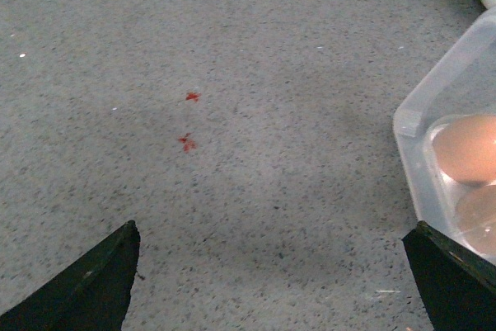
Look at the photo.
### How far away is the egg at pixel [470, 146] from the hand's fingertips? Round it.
0.16 m

